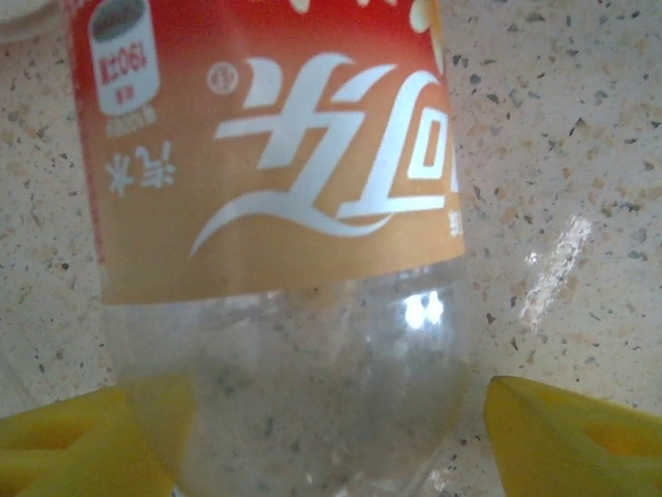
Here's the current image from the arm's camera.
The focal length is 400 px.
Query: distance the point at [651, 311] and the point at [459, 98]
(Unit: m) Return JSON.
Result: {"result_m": 0.071}
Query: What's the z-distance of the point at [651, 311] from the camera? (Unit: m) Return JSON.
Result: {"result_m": 0.099}
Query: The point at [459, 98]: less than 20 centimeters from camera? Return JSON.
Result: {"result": true}
